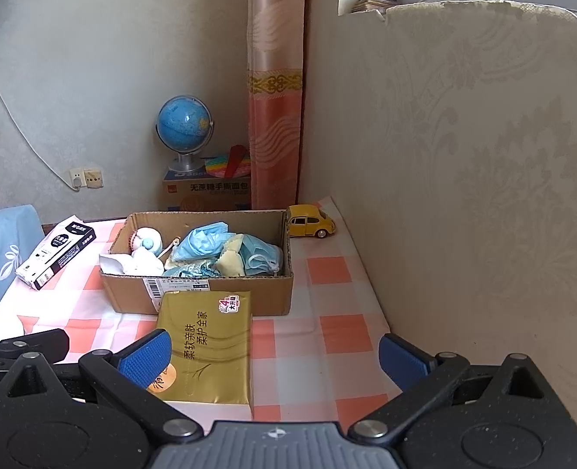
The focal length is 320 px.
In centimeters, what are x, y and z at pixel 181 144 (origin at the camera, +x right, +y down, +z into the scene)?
(-38.0, -32.8, 109.0)

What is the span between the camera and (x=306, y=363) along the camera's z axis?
0.325 m

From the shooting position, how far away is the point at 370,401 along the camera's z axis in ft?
0.942

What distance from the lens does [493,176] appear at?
20.0cm

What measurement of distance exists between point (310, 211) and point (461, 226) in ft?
0.958

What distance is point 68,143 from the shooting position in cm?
115.1

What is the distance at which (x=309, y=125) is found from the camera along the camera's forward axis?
833 millimetres

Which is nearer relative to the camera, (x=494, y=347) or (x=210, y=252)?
(x=494, y=347)

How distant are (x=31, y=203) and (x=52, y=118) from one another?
48.1cm

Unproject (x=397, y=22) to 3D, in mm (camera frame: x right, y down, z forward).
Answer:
(127, -248, 301)

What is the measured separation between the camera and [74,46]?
926 mm

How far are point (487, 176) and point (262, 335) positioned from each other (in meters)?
0.281

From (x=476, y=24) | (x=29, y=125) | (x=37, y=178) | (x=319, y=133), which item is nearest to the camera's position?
(x=476, y=24)

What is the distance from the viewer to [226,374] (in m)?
0.247

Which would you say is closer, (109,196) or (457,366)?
(457,366)

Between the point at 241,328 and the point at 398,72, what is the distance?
327 millimetres

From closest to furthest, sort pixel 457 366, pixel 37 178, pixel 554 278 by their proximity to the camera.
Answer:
pixel 457 366
pixel 554 278
pixel 37 178

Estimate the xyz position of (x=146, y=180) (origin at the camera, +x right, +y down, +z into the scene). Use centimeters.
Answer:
(-62.7, -24.6, 132.6)

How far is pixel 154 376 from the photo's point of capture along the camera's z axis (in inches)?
4.01

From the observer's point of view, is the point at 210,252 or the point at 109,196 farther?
the point at 109,196

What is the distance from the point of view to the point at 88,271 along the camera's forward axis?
42.9 cm

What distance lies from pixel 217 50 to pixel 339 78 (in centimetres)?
76.6

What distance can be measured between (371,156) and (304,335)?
10.11 inches
